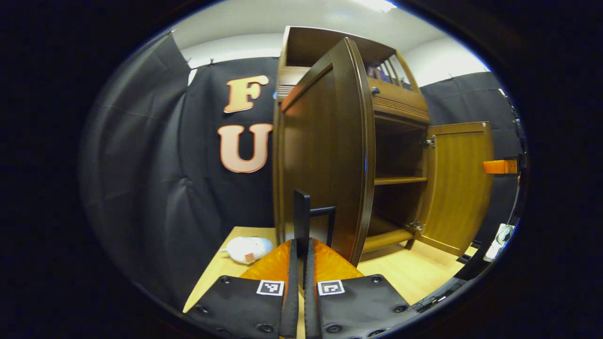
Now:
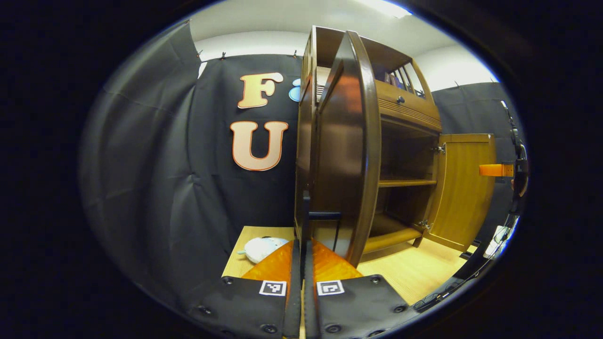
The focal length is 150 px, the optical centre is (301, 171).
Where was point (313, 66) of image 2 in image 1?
[280, 66]
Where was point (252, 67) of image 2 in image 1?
[238, 71]
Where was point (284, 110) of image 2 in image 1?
[268, 112]
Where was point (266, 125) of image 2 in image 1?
[252, 128]
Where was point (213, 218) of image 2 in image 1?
[206, 219]
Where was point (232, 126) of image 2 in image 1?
[220, 130]
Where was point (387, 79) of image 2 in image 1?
[370, 73]
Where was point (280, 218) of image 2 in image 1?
[267, 219]
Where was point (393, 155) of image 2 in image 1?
[382, 152]
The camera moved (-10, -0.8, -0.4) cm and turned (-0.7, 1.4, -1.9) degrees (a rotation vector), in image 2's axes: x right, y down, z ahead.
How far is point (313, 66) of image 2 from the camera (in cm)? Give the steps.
Same point in image 1: (280, 66)
Lens distortion: too large to triangulate
Estimated depth: about 35.7 cm
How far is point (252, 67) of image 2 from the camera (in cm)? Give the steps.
Same point in image 1: (238, 71)
Lens distortion: too large to triangulate
Estimated depth: about 77.5 cm
